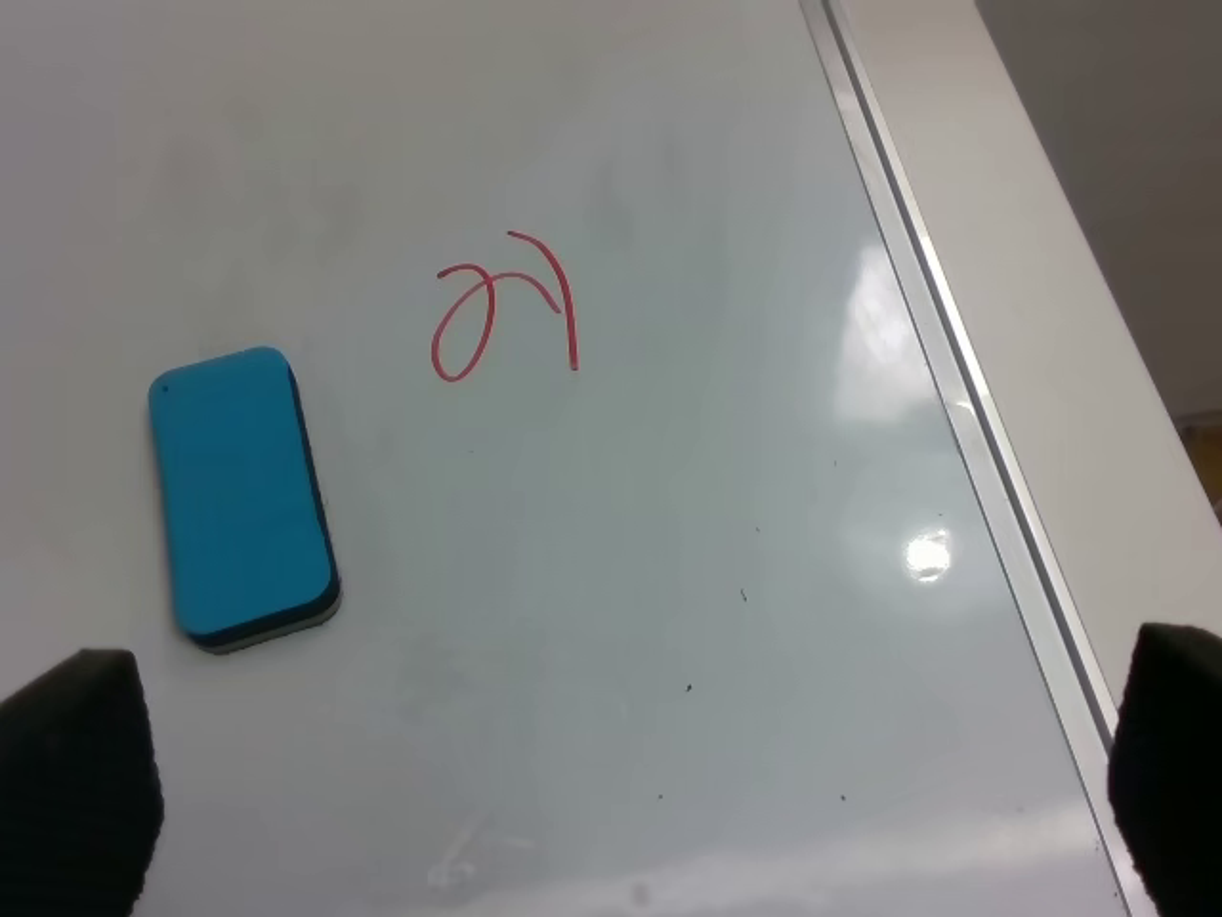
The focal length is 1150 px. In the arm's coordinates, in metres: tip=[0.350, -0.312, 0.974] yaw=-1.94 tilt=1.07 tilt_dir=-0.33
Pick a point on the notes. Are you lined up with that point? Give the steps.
Notes: pixel (505, 308)
Where the gripper would land if it went straight down: below the image
Gap right in the image ≈ -0.061 m
Gap up in the image ≈ 0.284 m
Image right, in the arm's axes = (cos(yaw), sin(yaw)) = (cos(-1.94), sin(-1.94)) = (-0.361, -0.933)
Image up, in the arm's axes = (-sin(yaw), cos(yaw)) = (0.933, -0.361)
Move = gap right * image right + gap up * image up = -0.061 * (-0.361, -0.933) + 0.284 * (0.933, -0.361) = (0.287, -0.046) m
Target = tip + move = (0.350, -0.312) + (0.287, -0.046) = (0.637, -0.358) m
Length of the move = sqrt(0.287^2 + (-0.046)^2) = 0.291 m
Lined up (within 0.02 m)? 0.291 >= 0.02, so no
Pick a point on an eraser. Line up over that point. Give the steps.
Eraser: pixel (243, 491)
Where the gripper would land if it went straight down: below the image
Gap right in the image ≈ -0.145 m
Gap up in the image ≈ 0.192 m
Image right, in the arm's axes = (cos(yaw), sin(yaw)) = (cos(-1.94), sin(-1.94)) = (-0.361, -0.933)
Image up, in the arm's axes = (-sin(yaw), cos(yaw)) = (0.933, -0.361)
Move = gap right * image right + gap up * image up = -0.145 * (-0.361, -0.933) + 0.192 * (0.933, -0.361) = (0.231, 0.066) m
Target = tip + move = (0.350, -0.312) + (0.231, 0.066) = (0.581, -0.246) m
Length of the move = sqrt(0.231^2 + 0.066^2) = 0.240 m
Lined up before the move (within 0.02 m)? 0.240 >= 0.02, so no
